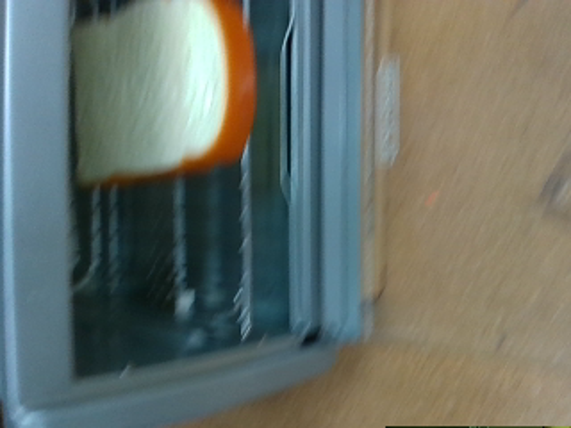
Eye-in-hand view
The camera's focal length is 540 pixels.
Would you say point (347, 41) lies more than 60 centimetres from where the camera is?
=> No.
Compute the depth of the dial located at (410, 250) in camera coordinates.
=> This photo doesn't show any dial.
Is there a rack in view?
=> Yes.
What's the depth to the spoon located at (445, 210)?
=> I'd need a view that shows the spoon, and this one doesn't.
